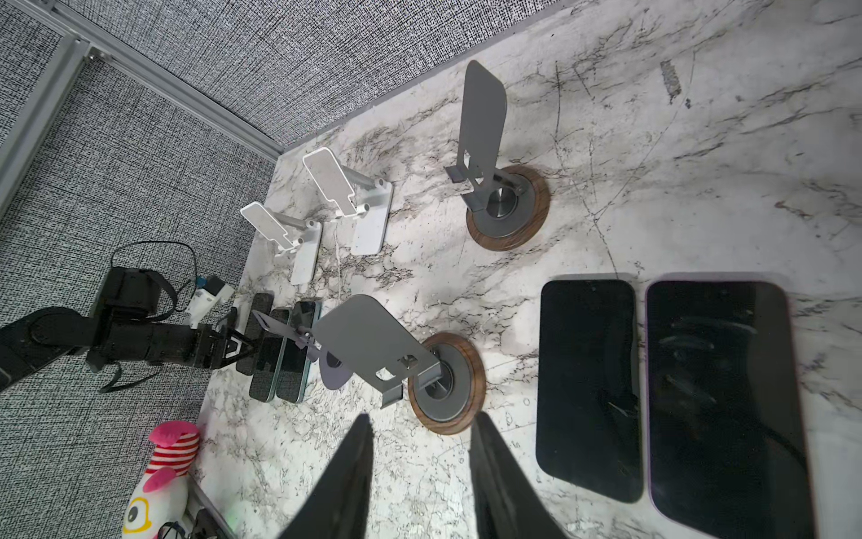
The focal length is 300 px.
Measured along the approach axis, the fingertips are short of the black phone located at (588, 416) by 3.9 inches.
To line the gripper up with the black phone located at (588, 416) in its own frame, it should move 5.1 inches right and 4.6 inches down.
